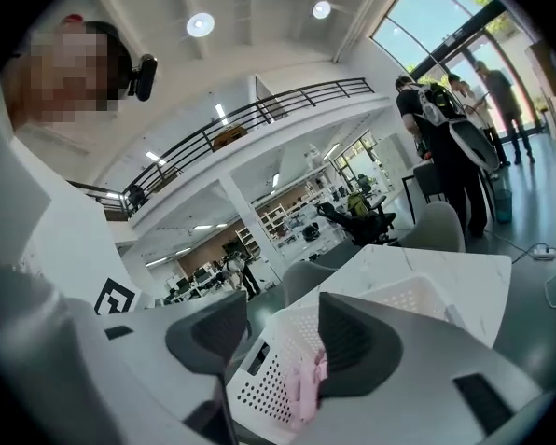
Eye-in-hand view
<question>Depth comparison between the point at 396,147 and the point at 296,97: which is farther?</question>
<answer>The point at 396,147</answer>
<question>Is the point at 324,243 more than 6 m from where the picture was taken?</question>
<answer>No</answer>
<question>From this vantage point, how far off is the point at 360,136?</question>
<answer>4.69 m</answer>
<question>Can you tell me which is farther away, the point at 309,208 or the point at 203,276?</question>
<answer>The point at 203,276</answer>
